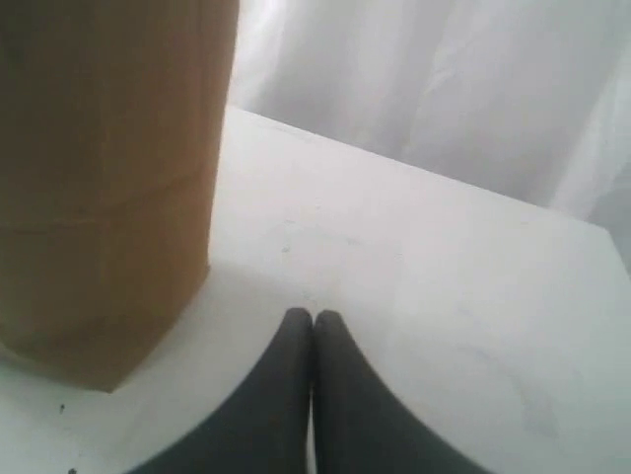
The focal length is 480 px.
### distance from camera to the white cloth backdrop at x=443, y=89? (Unit: inches)
27.9 inches

### From where the camera is, is pixel x=179, y=165 the more distant one compared to pixel x=421, y=47?
No

### Is it pixel x=450, y=32 or pixel x=560, y=354 that's closer to the camera?
Pixel x=560, y=354

